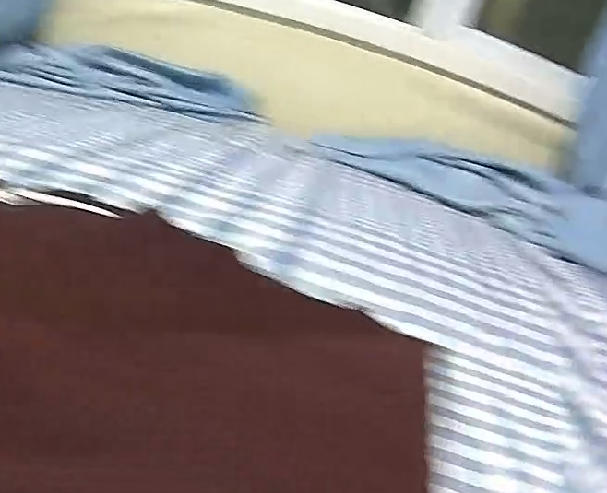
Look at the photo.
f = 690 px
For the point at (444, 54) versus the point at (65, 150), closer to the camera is the point at (65, 150).
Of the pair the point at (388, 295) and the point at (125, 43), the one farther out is the point at (125, 43).
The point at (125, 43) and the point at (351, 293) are 3.7 ft apart.
